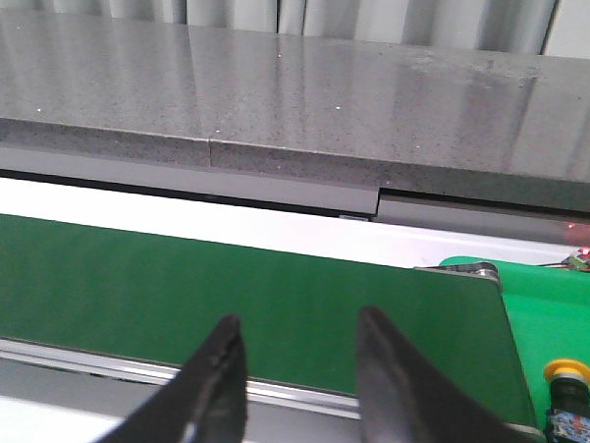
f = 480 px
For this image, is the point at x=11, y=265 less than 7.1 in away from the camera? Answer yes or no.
No.
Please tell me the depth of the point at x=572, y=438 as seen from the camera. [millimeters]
343
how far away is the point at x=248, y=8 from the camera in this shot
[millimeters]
1064
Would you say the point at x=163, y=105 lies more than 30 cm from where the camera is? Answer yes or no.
Yes.
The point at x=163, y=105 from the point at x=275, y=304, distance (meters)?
0.405
